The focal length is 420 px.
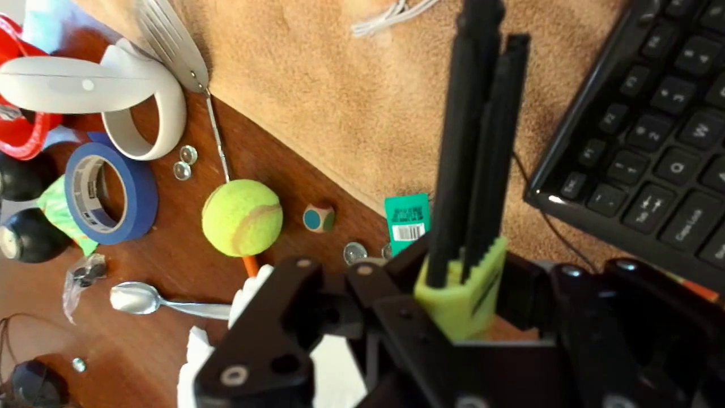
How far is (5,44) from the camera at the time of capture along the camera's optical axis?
0.444 meters

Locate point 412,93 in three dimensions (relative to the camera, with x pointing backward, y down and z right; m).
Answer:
(-0.282, -0.076, 0.031)

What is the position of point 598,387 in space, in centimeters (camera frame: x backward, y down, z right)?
(-7.2, 3.2, 4.0)

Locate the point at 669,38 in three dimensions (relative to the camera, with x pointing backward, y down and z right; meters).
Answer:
(-0.192, -0.077, 0.140)

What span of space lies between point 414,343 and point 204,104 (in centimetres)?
35.8

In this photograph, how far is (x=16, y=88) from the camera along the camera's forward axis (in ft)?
0.972

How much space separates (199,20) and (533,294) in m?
0.364

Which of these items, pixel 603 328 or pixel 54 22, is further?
pixel 54 22

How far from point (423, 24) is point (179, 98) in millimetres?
239

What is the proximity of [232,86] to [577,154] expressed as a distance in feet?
0.901

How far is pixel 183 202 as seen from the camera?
426mm

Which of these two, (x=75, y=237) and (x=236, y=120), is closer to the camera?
(x=236, y=120)

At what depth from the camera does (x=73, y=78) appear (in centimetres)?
31.7

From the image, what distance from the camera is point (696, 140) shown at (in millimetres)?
197

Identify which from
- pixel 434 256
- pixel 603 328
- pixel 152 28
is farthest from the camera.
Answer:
pixel 152 28

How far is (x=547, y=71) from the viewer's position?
0.795ft

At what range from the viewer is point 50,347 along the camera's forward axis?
648 millimetres

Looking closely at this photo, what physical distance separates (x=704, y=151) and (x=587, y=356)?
0.568ft

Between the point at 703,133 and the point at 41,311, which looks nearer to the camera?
the point at 703,133

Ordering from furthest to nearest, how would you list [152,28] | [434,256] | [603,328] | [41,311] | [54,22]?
[41,311] > [54,22] > [152,28] > [434,256] > [603,328]

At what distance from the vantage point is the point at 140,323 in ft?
1.687

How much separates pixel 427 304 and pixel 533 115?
186 mm

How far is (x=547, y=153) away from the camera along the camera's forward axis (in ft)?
0.752
